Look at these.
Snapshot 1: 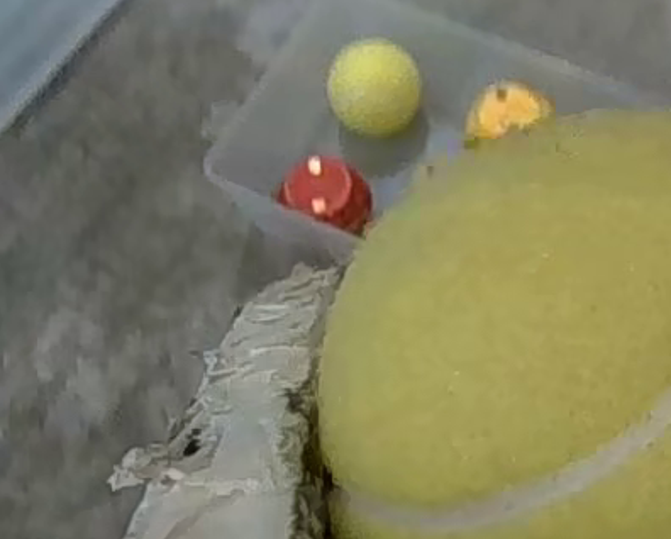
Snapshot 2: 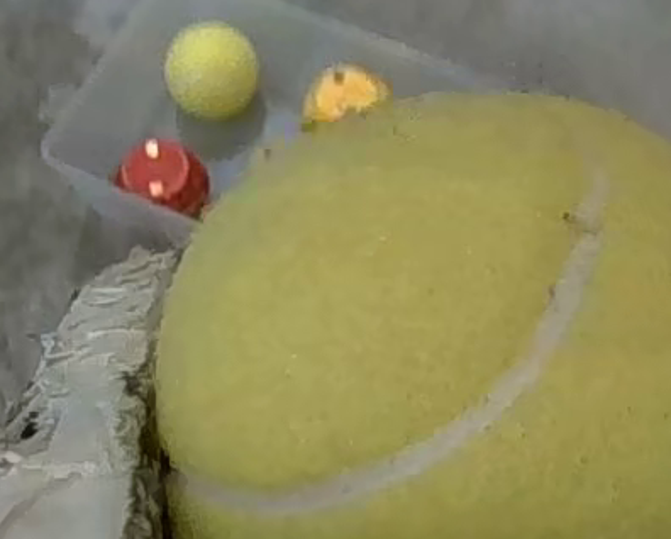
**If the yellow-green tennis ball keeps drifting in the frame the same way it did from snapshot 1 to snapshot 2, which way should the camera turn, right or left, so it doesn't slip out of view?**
left

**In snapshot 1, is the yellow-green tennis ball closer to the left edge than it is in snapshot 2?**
no

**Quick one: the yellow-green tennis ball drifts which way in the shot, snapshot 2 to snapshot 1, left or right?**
right

